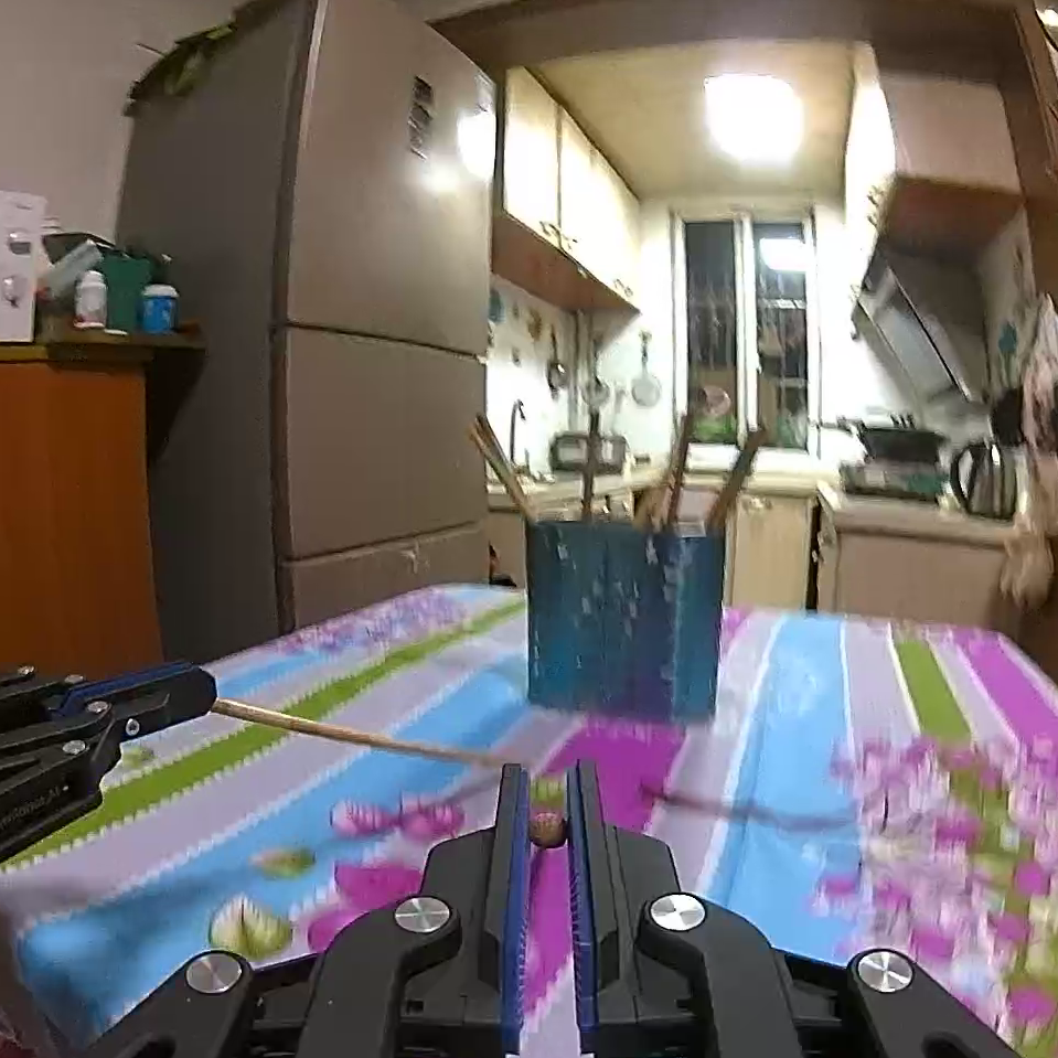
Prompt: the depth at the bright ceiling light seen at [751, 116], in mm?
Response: 2122 millimetres

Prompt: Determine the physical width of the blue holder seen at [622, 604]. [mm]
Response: 138 millimetres

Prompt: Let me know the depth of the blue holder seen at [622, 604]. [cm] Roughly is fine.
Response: 46 centimetres

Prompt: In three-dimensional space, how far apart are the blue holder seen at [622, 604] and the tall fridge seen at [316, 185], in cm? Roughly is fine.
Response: 84 centimetres

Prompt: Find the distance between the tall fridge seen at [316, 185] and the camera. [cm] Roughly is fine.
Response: 85 centimetres

